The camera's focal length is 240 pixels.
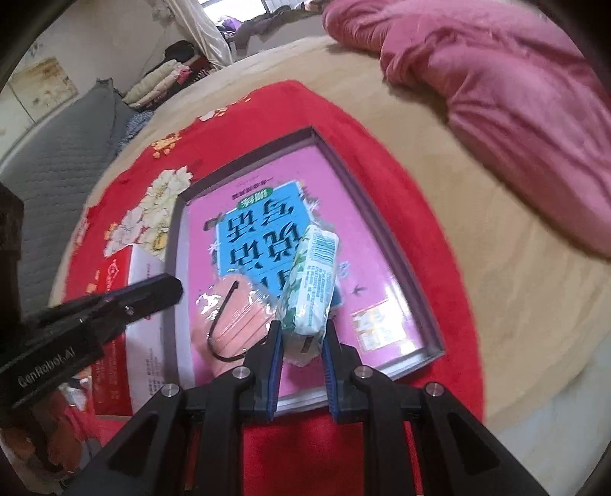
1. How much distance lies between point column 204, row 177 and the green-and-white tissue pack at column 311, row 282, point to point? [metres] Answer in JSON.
{"value_m": 0.268}
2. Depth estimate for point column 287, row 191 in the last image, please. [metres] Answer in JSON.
{"value_m": 0.266}
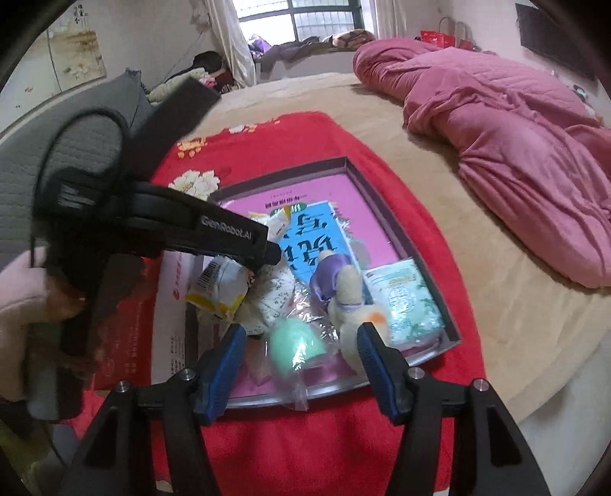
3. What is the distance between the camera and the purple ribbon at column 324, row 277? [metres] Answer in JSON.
{"value_m": 0.183}
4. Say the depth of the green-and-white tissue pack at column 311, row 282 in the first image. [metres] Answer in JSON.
{"value_m": 0.123}
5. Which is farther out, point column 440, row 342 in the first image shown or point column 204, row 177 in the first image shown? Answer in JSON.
{"value": "point column 204, row 177 in the first image shown"}
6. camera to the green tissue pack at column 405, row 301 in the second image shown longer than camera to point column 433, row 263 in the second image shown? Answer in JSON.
{"value": false}
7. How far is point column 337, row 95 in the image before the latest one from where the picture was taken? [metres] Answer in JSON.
{"value_m": 0.390}
